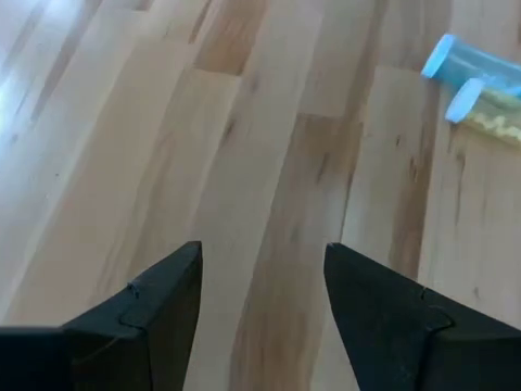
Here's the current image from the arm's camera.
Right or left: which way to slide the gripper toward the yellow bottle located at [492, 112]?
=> The yellow bottle located at [492, 112] is positioned to the gripper's right.
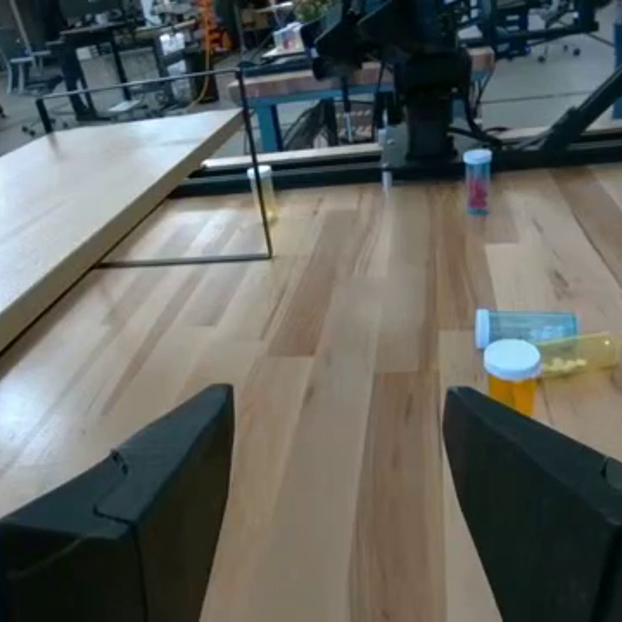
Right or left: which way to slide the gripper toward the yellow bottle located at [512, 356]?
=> The yellow bottle located at [512, 356] is positioned to the gripper's right.
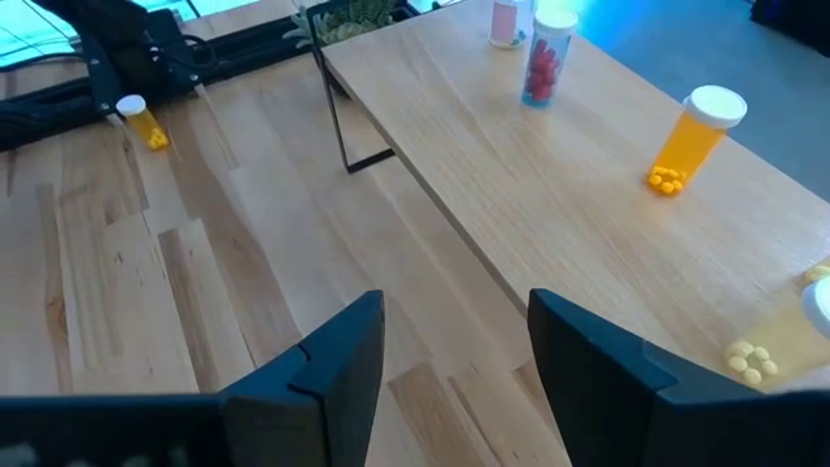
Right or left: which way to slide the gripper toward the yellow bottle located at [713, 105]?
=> The yellow bottle located at [713, 105] is positioned to the gripper's right.
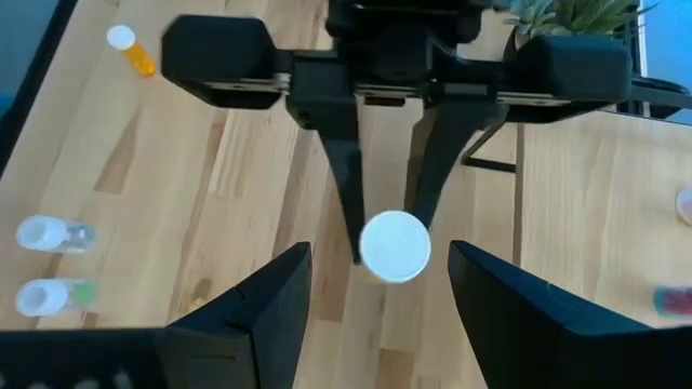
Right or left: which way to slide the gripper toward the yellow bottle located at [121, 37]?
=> The yellow bottle located at [121, 37] is positioned to the gripper's left.
